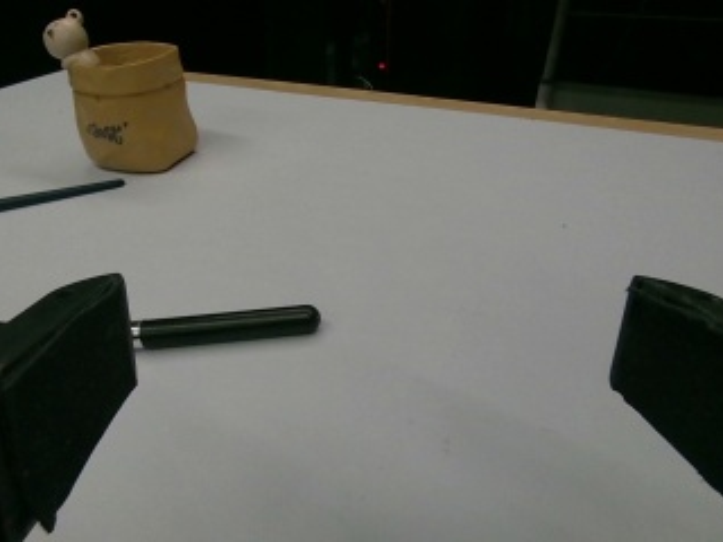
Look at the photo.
Report the depth value at the spot at pixel x=344, y=168. (in mm) No need to be exact. Say it as you would aloud.
three hundred forty-seven millimetres
Kindly provide the distance between the spot at pixel x=633, y=504 and the spot at pixel x=245, y=274. (in mm) No need to be exact. Say it as you would aloud.
one hundred eighty-one millimetres
I'd like to know which is nearer the camera: the spot at pixel x=719, y=348 or the spot at pixel x=633, y=504.
the spot at pixel x=719, y=348
What's the distance to the spot at pixel x=82, y=125 from the camera position? (in mm) No need to be exact. Say it as you would aloud.
three hundred thirty-seven millimetres
